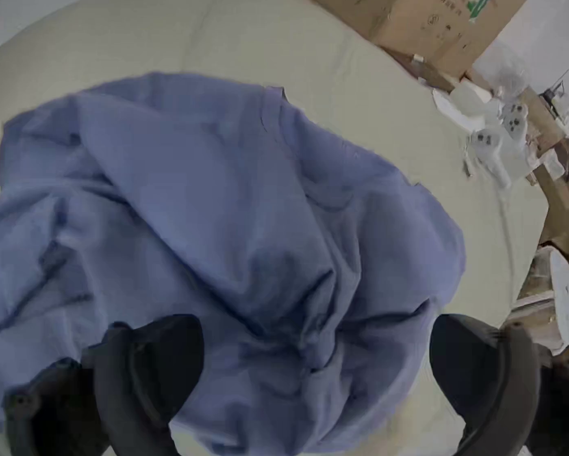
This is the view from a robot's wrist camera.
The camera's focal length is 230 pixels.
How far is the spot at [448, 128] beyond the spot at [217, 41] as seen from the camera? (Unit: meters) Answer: 0.074
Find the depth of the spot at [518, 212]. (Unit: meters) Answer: 0.291
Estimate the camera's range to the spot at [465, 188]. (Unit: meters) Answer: 0.254
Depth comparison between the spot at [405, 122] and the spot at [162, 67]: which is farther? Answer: spot at [405, 122]
